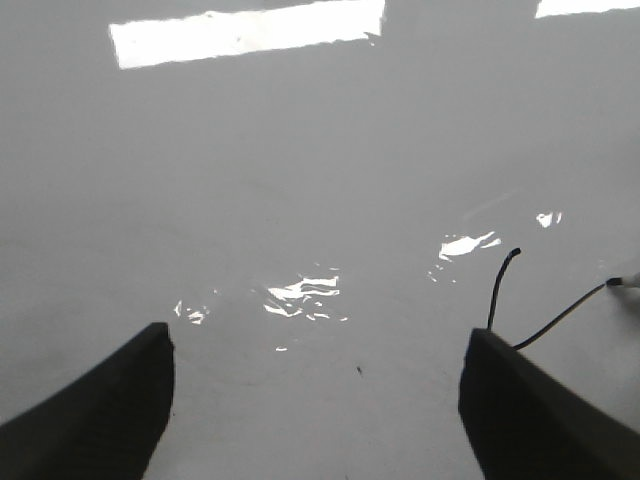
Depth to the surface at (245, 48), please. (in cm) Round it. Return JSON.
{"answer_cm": 24}
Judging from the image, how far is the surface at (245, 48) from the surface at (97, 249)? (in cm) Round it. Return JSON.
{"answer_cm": 11}
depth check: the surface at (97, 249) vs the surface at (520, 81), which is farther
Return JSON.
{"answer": "surface at (520, 81)"}
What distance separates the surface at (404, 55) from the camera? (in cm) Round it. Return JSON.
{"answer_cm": 26}
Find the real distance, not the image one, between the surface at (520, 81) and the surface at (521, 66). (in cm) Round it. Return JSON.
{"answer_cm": 1}
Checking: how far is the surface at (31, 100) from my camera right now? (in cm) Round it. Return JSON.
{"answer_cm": 21}
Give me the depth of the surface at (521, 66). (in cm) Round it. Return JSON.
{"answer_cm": 28}
